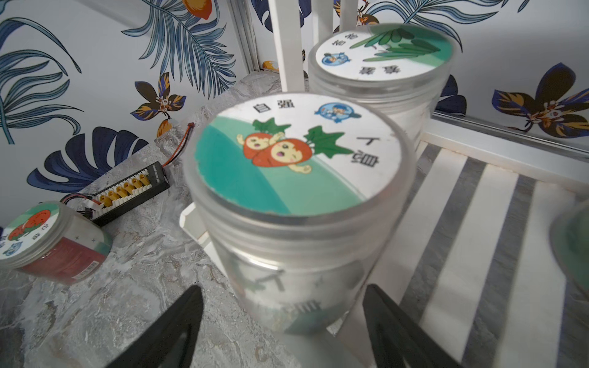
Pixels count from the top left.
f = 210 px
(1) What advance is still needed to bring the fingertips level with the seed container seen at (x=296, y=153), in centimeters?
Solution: 1.4
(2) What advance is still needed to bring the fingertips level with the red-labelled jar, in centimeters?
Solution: 13.2
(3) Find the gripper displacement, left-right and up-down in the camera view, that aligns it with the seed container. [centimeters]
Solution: 0.4 right and 6.1 up
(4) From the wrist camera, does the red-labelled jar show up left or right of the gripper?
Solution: left
